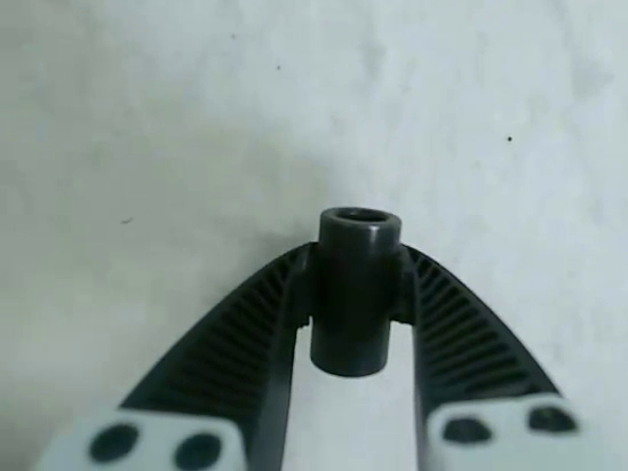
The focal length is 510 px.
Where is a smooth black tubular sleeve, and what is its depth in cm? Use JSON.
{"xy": [356, 317], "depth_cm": 12.0}
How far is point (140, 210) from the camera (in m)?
0.137
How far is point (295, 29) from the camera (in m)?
0.137
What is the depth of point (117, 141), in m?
0.134
